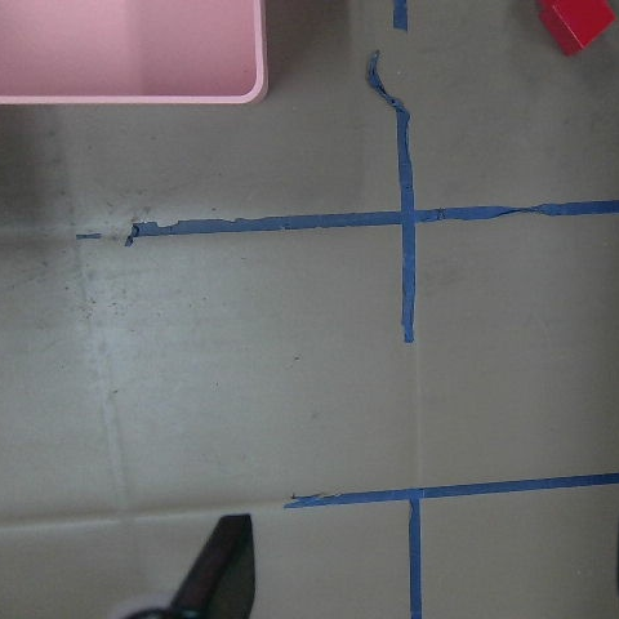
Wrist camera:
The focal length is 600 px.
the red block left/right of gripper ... right
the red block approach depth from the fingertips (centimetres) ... 28.7
